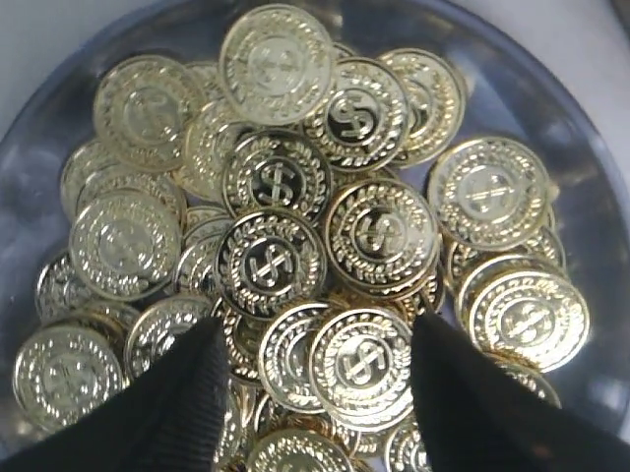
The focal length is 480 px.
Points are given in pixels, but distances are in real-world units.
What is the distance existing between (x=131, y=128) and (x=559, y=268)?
0.443 ft

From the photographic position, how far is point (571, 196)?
143 mm

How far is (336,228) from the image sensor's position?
0.147 metres

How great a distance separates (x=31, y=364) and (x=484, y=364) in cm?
13.3

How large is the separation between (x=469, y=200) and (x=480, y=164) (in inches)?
0.44

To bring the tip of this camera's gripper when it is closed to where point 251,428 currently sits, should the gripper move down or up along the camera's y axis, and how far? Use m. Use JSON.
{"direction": "down", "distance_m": 0.032}

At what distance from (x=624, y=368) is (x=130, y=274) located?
0.494 feet

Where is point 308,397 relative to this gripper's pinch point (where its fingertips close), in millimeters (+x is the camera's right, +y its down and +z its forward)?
(-3, 21, 28)

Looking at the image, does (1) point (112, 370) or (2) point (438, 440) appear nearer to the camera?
(2) point (438, 440)

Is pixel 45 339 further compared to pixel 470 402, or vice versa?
pixel 45 339

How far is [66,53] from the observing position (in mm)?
154

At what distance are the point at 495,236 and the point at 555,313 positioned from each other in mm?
28

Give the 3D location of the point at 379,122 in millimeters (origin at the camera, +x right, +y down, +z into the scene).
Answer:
(20, -28, 145)

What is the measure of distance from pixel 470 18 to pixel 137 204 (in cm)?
11.2

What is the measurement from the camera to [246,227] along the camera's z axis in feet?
0.483

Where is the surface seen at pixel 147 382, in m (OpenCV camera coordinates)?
(-0.029, 0.029, 0.086)

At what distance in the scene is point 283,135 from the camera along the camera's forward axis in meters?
0.146

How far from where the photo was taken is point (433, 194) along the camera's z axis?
0.483ft

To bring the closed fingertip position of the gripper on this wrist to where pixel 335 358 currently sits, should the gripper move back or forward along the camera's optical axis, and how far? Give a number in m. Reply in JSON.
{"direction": "forward", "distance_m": 0.025}

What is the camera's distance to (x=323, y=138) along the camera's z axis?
146 millimetres

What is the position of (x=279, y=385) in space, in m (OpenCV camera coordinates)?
(-0.010, 0.051, 0.148)

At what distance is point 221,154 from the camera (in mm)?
148

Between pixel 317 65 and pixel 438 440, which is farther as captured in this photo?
pixel 317 65

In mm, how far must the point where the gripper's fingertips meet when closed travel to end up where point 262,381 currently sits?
36

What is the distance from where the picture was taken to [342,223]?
147 millimetres
